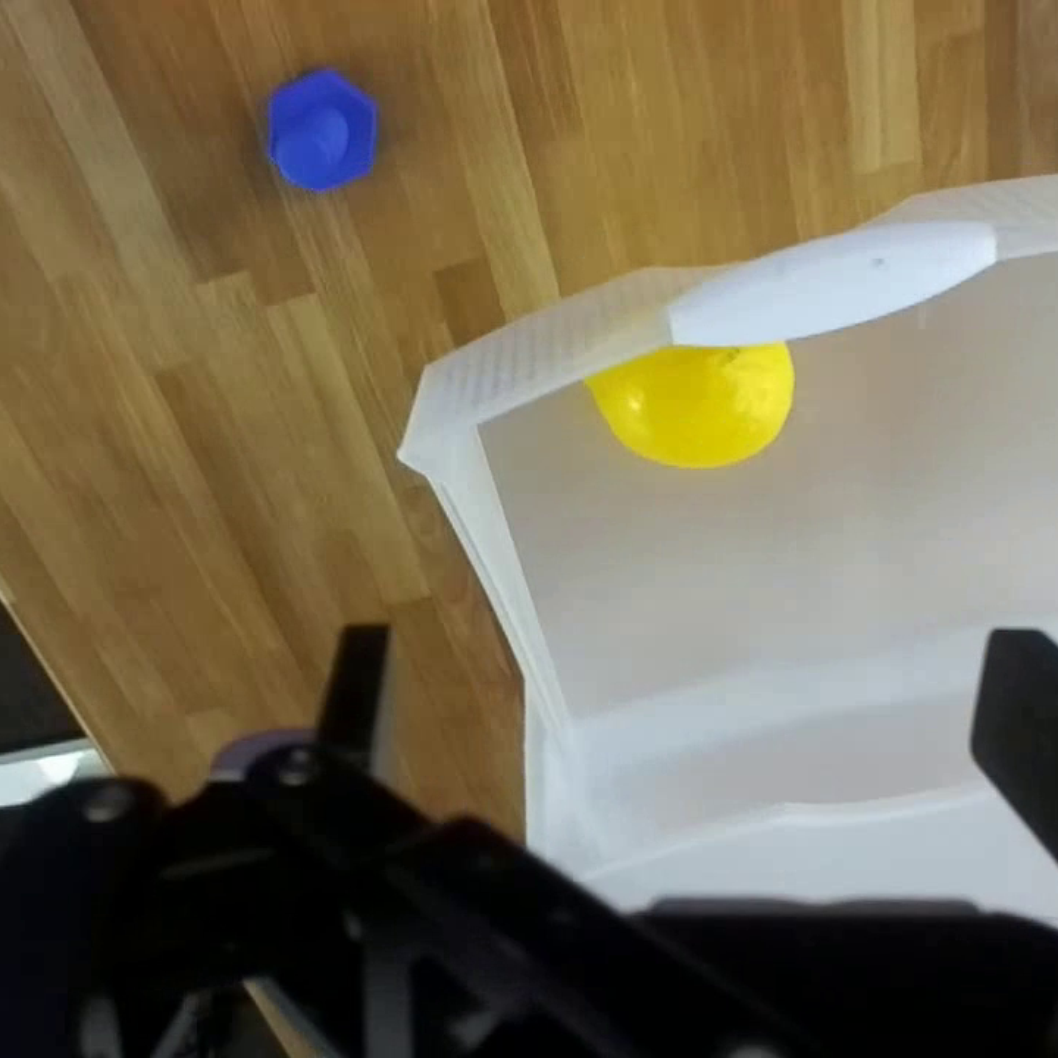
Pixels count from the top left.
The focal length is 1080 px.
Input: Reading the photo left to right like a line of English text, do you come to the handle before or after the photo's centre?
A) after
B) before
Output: A
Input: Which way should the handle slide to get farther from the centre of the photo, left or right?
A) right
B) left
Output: A
